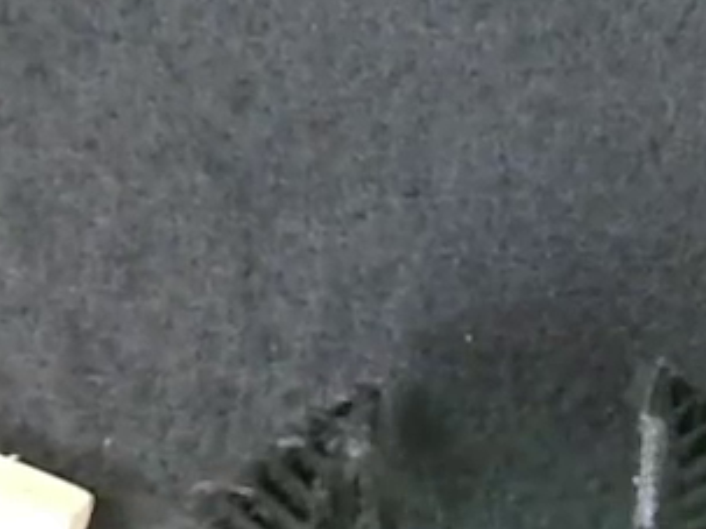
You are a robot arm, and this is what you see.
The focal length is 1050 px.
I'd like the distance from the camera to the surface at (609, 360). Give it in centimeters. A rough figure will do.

12 centimeters

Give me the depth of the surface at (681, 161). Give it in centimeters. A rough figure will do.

12 centimeters

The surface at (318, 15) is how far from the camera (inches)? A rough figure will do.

5 inches

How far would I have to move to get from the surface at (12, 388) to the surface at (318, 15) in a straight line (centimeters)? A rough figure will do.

6 centimeters

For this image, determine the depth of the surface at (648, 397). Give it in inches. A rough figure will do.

5 inches

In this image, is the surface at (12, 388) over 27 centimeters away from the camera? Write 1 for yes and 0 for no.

0

